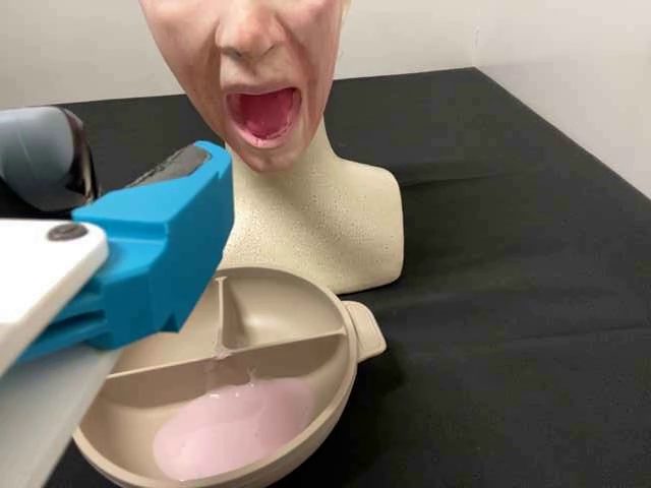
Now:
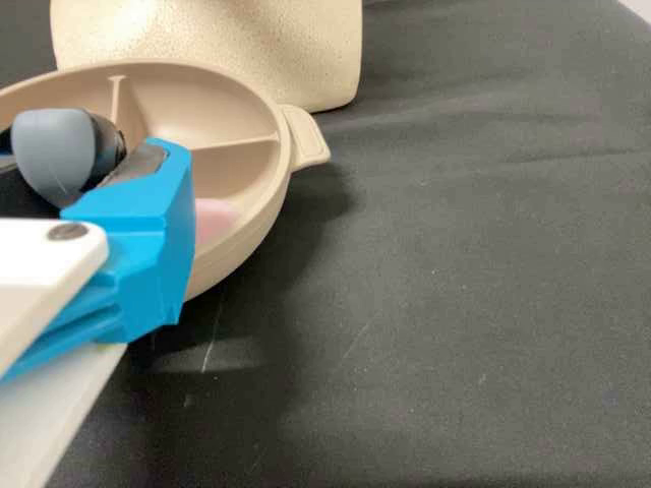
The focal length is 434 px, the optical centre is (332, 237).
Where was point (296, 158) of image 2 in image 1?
[360, 350]
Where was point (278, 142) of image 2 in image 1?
[345, 336]
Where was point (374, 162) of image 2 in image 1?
[421, 337]
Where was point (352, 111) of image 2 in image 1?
[397, 288]
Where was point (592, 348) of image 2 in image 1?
out of view
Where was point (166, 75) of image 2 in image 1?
[256, 276]
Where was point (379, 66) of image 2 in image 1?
[419, 244]
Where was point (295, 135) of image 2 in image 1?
[358, 330]
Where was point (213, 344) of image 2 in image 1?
out of view
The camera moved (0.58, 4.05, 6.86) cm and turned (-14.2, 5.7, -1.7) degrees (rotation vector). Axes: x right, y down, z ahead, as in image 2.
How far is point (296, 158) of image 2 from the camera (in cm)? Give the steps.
In image 1: (360, 350)
Lens distortion: small
Corrected for the turn = (360, 350) rotated by (14.2, -5.7, 1.7) degrees = (315, 240)
Parallax in y = 240 - 158 = 82 px
Pixels from centre = 240 - 237 = 3 px
Depth = (focal length * move down - pixels from centre * move ahead) / parallax = (434 * 4.05 - 3 * 6.86) / 82 = (1757.7 - 20.58) / 82 = 1737.12 / 82 = 21.2 cm
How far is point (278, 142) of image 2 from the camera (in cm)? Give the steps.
In image 1: (345, 336)
Lens distortion: small
Corrected for the turn = (345, 336) rotated by (14.2, -5.7, 1.7) degrees = (300, 226)
Parallax in y = 226 - 142 = 84 px
Pixels from centre = 226 - 237 = -11 px
Depth = (focal length * move down - pixels from centre * move ahead) / parallax = (434 * 4.05 - (-11) * 6.86) / 84 = (1757.7 - (-75.46)) / 84 = 1833.16 / 84 = 21.8 cm
